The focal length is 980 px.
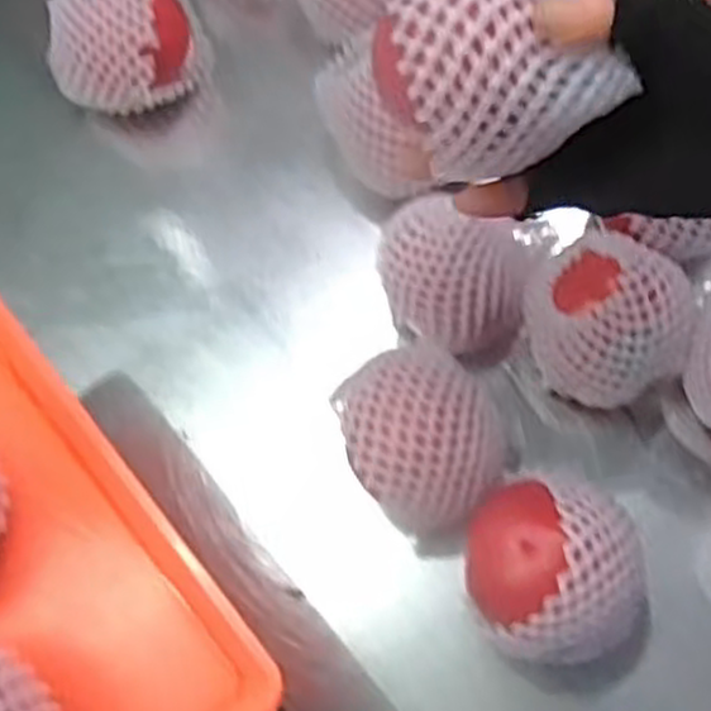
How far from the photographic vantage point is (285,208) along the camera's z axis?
0.591m

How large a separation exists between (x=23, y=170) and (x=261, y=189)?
155 millimetres

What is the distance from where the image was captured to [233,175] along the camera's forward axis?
60.3 cm

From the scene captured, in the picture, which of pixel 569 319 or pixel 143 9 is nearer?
pixel 569 319

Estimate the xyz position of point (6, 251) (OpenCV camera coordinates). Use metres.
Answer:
(-0.205, -0.062, 0.608)

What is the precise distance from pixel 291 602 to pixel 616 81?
31.4cm

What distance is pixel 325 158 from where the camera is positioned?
604 mm

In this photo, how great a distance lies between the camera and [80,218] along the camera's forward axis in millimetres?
609

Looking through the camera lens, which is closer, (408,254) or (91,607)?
(91,607)

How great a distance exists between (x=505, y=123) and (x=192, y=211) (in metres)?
0.298

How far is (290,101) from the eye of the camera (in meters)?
0.624

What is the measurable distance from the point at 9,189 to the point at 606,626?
44.1 centimetres

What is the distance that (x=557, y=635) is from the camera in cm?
43.4

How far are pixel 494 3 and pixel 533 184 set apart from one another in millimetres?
76

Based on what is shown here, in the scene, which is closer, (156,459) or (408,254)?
(408,254)

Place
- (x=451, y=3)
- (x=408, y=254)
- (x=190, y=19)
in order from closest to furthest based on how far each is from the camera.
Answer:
1. (x=451, y=3)
2. (x=408, y=254)
3. (x=190, y=19)

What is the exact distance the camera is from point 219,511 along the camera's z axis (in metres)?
0.539

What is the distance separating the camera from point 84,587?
44.6cm

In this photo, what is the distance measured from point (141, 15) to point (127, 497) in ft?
0.935

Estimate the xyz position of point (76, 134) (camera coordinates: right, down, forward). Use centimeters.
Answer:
(-17.4, -13.9, 64.0)

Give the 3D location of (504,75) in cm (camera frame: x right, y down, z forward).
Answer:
(5.0, -9.4, 32.3)

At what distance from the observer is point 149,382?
0.571 m

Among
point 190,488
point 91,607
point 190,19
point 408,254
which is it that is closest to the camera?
point 91,607
